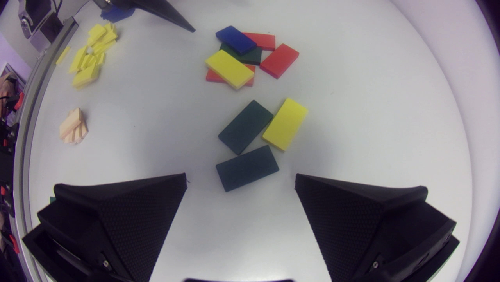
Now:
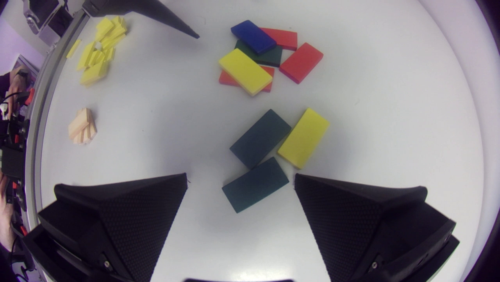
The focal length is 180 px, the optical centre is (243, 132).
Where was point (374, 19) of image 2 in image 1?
[347, 21]
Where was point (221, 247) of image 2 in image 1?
[215, 234]
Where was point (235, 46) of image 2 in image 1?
[220, 48]
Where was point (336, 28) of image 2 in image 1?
[310, 31]
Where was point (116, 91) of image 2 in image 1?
[108, 91]
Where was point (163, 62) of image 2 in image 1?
[153, 64]
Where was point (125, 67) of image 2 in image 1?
[116, 70]
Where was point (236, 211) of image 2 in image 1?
[228, 194]
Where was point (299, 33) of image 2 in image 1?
[276, 35]
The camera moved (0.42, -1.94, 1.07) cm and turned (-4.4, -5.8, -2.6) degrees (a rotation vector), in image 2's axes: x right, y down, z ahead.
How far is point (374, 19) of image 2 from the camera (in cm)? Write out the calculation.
Same point in image 1: (347, 21)
Lens distortion: too large to triangulate
Estimated depth ~ 15.8 cm
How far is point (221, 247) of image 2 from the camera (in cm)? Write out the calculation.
Same point in image 1: (215, 234)
Lens distortion: too large to triangulate
Estimated depth ~ 11.1 cm
